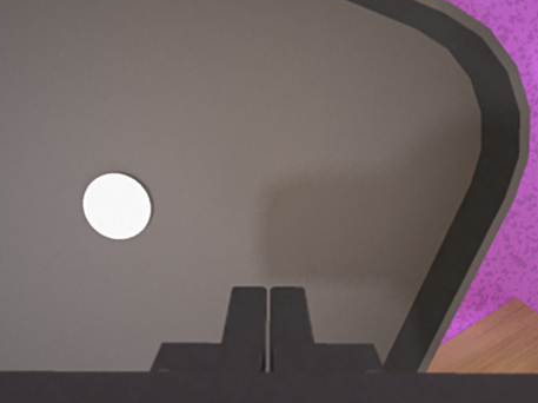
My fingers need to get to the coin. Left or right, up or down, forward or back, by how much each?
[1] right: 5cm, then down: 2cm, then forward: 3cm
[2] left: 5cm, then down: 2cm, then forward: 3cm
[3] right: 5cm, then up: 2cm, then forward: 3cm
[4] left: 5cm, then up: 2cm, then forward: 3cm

4

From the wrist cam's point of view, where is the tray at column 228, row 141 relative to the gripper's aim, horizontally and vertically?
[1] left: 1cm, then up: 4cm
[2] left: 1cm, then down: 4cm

1

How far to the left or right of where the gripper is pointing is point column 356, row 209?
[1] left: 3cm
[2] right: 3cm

2

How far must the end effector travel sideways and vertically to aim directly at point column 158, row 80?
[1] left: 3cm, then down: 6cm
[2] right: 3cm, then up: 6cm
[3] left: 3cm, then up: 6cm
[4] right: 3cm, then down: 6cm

3

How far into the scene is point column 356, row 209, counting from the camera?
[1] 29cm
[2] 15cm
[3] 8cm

2

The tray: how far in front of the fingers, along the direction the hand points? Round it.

3cm.

